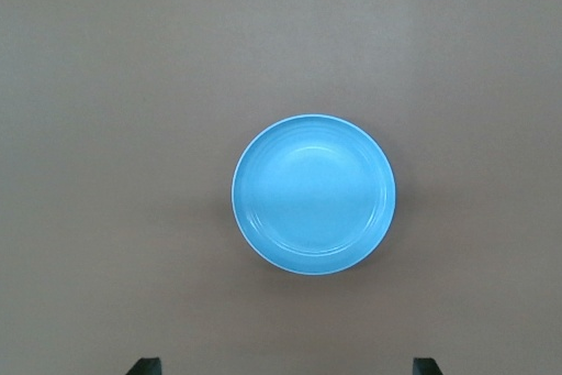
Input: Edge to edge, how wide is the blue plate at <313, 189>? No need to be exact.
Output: 20 cm
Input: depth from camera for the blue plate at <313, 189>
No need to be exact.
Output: 53 cm
